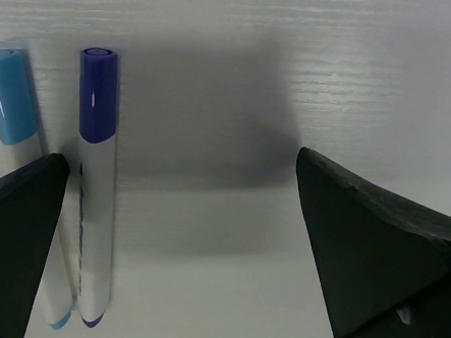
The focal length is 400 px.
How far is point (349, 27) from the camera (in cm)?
13.5
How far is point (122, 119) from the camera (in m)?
0.143
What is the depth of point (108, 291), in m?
0.173
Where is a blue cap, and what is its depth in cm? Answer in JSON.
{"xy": [5, 68], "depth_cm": 12.9}
